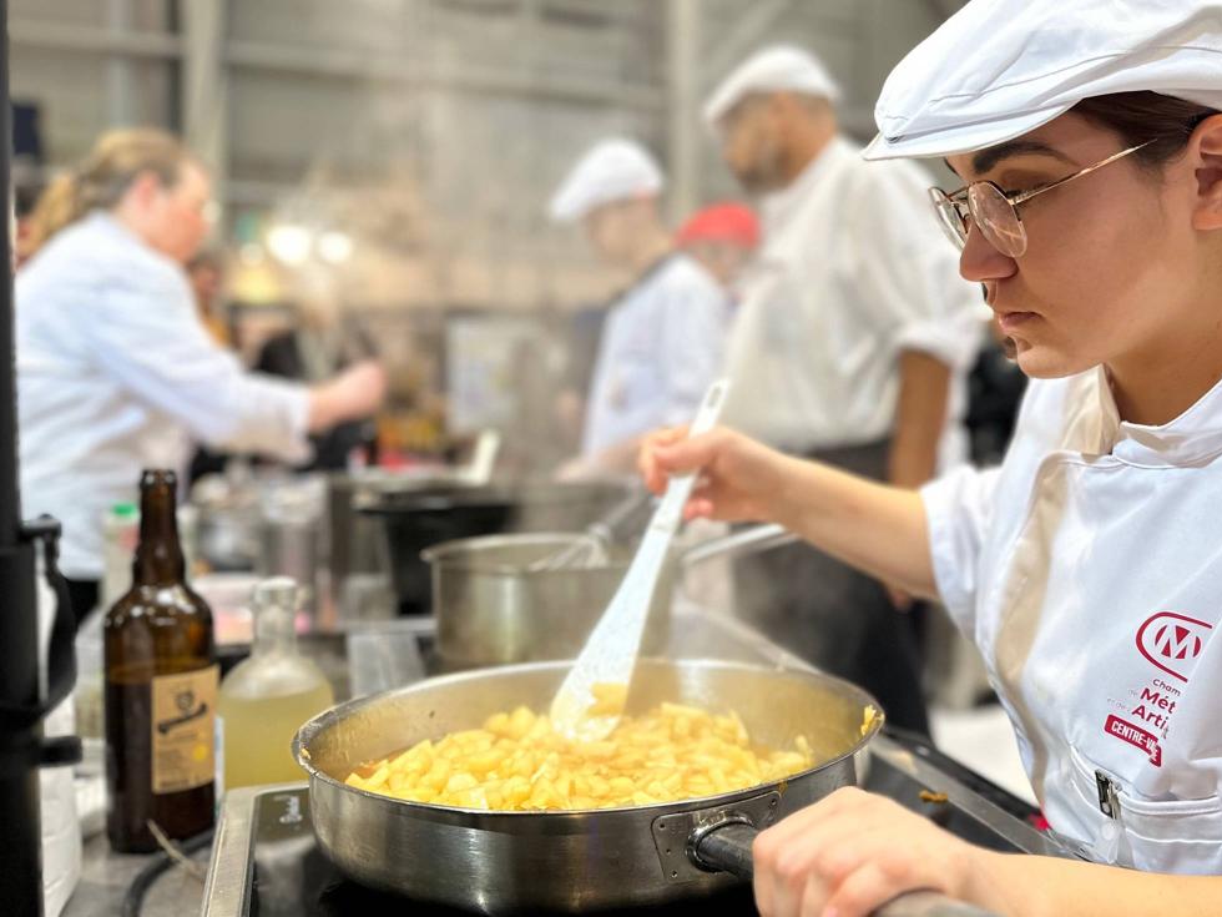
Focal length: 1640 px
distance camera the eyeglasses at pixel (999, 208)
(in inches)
Roughly 36.2 in

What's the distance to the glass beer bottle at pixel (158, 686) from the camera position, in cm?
Roughly 107.8 cm

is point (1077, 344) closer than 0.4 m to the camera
Nope

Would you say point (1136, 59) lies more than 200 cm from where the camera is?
Nope

